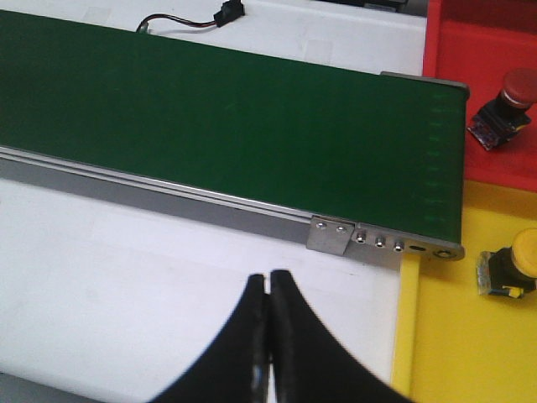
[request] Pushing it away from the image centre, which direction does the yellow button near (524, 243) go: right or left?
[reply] Right
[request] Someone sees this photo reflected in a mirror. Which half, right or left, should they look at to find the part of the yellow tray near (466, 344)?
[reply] Left
